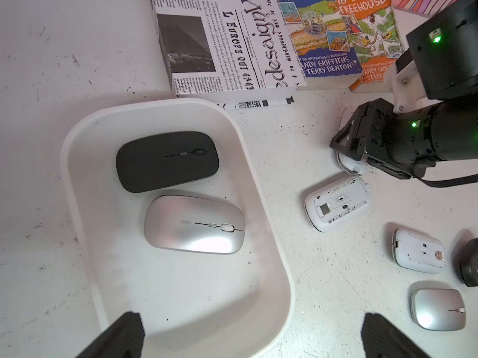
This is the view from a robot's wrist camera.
1. In gripper-forward terms, how far away is the black mouse at pixel <162, 160> from the tips? I need it in mm.
184 millimeters.
2. In gripper-forward terms, how far away is the silver mouse at pixel <187, 223> from the tips? I need it in mm.
145 millimeters.
3. Does the end effector need a leftward or rightward shift to align with the silver mouse at pixel <187, 223>?
Left.
4. Is the black mouse at pixel <162, 160> located on the left relative to the gripper in this image? Reply YES or NO.
YES.
